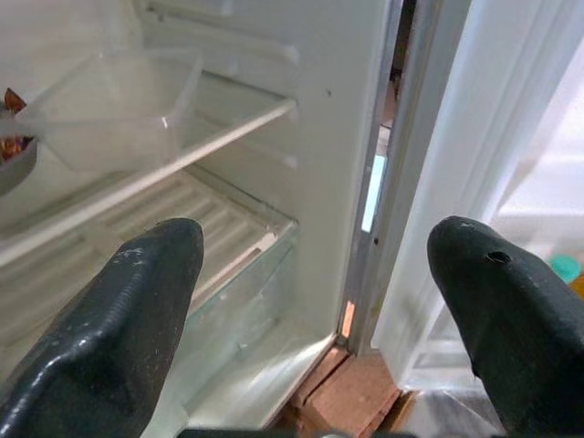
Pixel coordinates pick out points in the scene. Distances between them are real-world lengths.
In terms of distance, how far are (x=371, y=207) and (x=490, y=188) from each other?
6.12 inches

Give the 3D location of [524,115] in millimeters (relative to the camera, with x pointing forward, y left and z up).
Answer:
(250, -156, 70)

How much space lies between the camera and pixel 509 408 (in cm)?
7.1

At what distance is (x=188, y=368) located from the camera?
483 mm

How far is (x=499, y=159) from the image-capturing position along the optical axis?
276mm

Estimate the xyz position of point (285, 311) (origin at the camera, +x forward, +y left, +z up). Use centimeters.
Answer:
(64.9, 1.5, -16.1)

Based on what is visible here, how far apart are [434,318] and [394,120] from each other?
0.224 meters

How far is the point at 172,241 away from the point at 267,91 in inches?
14.24

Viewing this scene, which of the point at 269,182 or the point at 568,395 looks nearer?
the point at 568,395

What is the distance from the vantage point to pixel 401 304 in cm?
47.7

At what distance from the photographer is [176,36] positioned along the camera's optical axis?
45.0cm

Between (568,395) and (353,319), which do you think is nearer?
(568,395)

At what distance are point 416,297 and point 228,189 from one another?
0.989 ft

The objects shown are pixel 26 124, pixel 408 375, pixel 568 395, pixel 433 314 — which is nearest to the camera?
pixel 568 395

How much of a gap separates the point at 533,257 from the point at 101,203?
0.285 metres

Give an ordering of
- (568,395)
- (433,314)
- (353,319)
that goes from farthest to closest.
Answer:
(353,319) → (433,314) → (568,395)

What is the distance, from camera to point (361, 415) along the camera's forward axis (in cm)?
59.6

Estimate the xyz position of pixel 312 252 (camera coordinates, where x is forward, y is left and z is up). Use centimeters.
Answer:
(53.9, -2.7, -4.8)

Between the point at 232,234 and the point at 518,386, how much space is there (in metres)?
0.426

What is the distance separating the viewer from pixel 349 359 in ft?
2.151

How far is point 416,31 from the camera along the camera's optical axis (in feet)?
0.963

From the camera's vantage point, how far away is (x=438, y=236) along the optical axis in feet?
0.324

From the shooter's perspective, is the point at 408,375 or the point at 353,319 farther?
the point at 353,319
